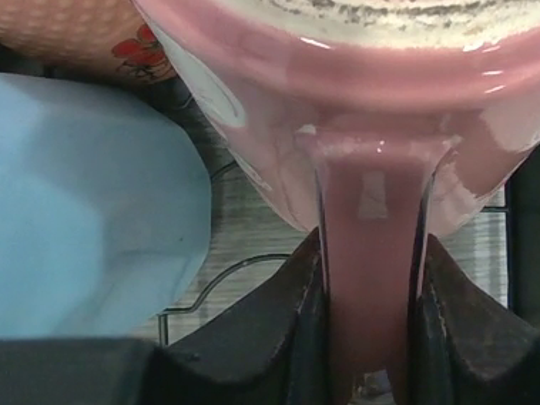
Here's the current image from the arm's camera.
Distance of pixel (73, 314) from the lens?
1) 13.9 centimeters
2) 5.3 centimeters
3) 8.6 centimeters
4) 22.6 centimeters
1
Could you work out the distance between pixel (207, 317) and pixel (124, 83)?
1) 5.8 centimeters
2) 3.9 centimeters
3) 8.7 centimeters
3
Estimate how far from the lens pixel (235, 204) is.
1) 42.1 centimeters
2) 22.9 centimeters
2
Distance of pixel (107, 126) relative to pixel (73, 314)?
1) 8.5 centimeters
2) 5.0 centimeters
2
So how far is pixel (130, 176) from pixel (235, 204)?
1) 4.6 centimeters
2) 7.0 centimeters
2
